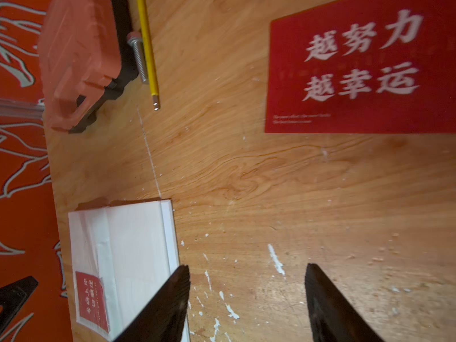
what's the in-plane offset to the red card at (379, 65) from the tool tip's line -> 9.0cm to the right and 8.7cm up.
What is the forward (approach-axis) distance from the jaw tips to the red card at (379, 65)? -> Approx. 8.9cm.
